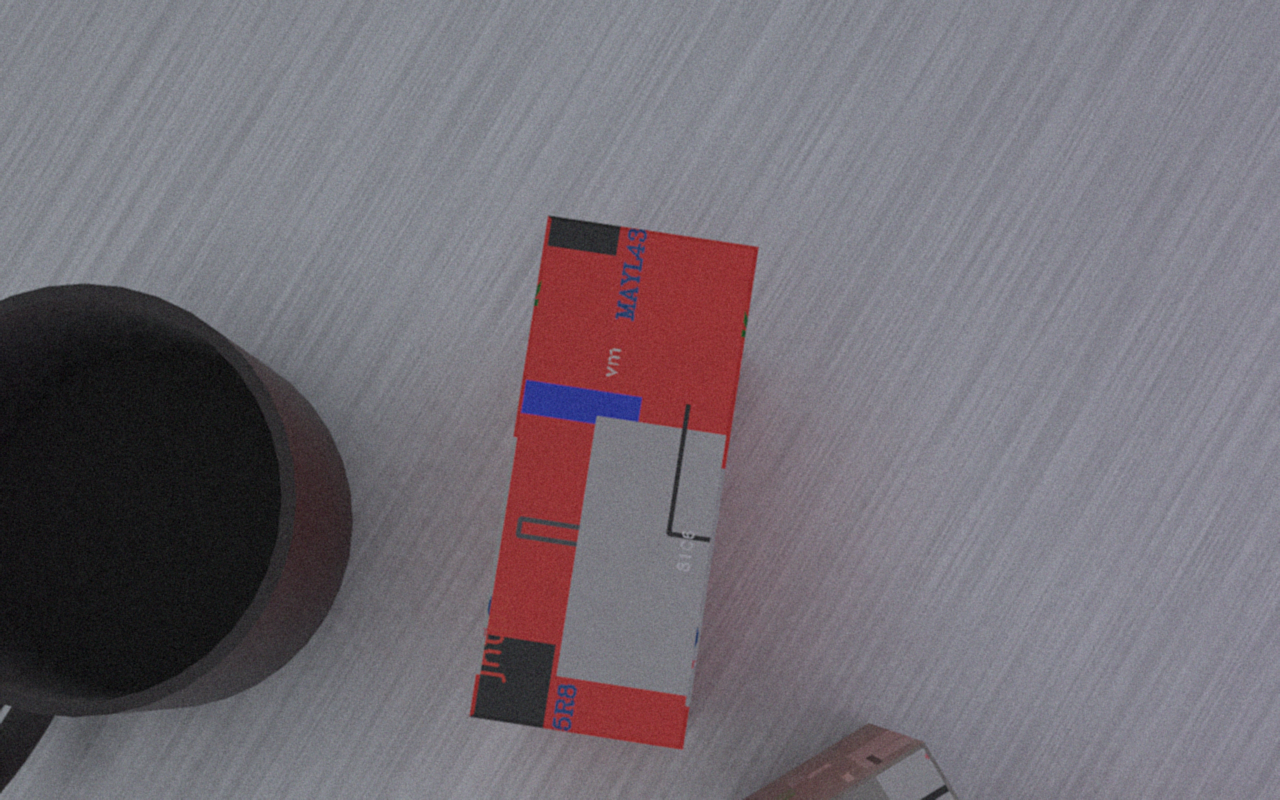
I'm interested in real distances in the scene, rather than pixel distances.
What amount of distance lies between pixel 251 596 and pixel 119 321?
8.6 cm

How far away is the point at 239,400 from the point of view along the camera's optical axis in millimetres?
713

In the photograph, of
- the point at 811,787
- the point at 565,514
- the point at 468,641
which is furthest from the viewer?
the point at 468,641

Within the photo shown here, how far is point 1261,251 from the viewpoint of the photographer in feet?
2.352

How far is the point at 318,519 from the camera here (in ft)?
2.128

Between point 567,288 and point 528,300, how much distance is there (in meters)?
0.181

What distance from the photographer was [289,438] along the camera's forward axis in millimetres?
615

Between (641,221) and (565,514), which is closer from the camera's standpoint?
(565,514)

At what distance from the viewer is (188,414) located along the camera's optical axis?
71.3 centimetres

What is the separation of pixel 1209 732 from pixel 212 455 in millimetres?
246

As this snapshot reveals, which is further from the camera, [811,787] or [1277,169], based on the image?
[1277,169]

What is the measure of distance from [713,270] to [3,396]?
0.215m

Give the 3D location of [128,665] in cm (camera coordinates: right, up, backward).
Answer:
(-12.2, -6.3, -70.8)

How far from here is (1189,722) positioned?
2.320 ft

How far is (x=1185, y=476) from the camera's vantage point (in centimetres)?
71.2

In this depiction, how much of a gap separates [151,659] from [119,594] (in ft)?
0.057

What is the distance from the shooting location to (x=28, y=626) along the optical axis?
709mm

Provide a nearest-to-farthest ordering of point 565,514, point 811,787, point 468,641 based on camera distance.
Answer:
point 565,514 < point 811,787 < point 468,641

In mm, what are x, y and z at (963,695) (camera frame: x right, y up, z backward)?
(77, -70, -709)

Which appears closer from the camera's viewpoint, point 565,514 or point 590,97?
point 565,514

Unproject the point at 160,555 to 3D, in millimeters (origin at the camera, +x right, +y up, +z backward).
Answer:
(-114, -37, -710)

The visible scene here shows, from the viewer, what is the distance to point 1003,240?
718mm

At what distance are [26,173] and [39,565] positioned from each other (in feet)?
0.313
